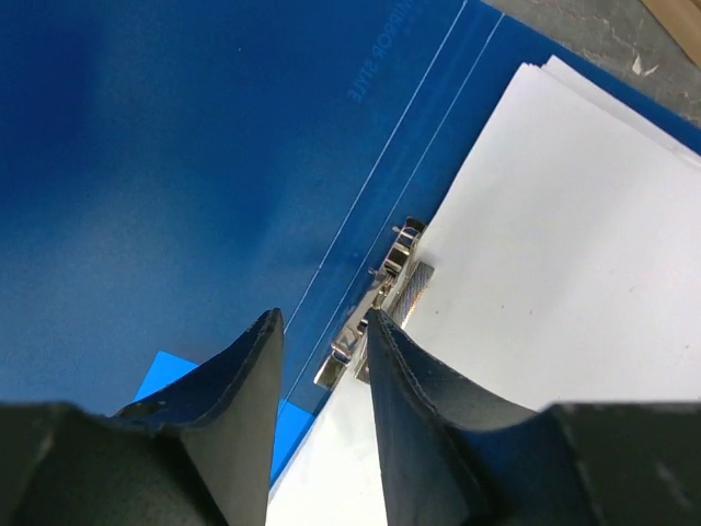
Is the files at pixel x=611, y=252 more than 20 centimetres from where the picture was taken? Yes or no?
Yes
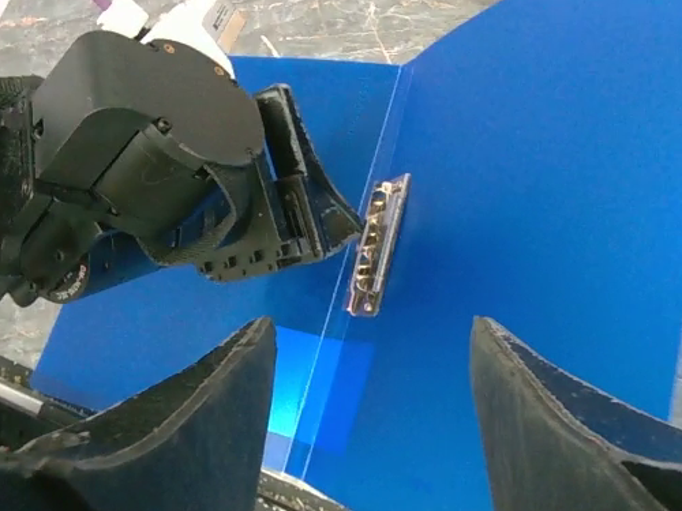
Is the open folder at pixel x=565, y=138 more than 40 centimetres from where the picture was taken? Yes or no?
No
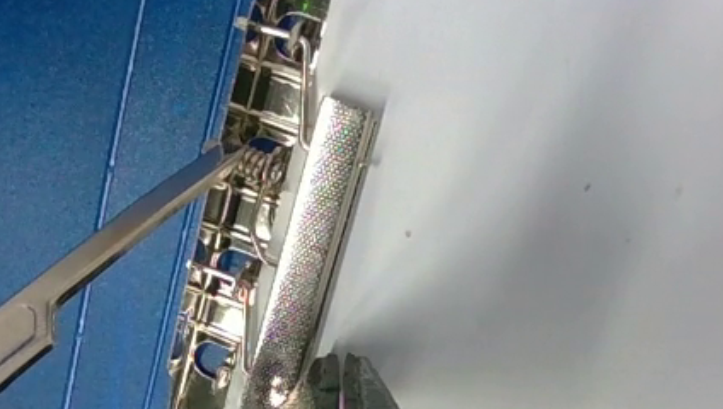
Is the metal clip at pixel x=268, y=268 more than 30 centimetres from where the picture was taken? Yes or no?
No
